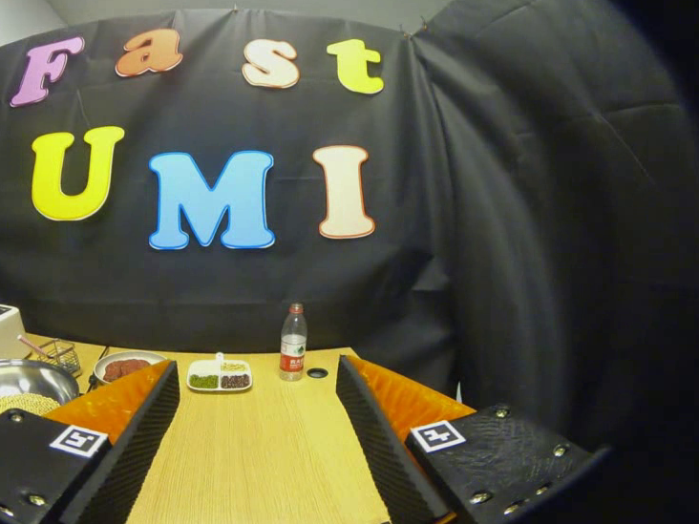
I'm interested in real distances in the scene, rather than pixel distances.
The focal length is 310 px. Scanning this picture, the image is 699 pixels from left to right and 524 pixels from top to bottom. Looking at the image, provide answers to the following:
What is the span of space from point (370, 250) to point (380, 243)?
3.9cm

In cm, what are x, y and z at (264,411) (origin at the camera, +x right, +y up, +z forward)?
(-15.4, -36.7, 56.8)

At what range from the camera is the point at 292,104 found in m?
0.84

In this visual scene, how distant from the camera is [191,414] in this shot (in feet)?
1.66

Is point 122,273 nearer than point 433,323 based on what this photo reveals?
Yes

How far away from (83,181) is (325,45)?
1006 mm

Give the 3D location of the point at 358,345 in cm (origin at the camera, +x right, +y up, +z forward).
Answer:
(4.2, -30.2, 96.7)

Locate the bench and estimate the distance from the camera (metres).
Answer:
(251,469), 0.388 metres

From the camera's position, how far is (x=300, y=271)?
87.7 cm

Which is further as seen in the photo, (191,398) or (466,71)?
(466,71)

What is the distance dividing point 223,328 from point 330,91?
92.5 cm

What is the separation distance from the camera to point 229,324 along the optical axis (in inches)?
32.45

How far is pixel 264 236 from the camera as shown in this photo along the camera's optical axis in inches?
32.81

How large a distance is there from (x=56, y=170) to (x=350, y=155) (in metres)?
0.92

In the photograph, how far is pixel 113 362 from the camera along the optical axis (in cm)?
57.8

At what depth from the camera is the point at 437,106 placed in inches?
35.81

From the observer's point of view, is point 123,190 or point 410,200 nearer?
point 123,190

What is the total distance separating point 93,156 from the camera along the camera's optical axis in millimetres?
605
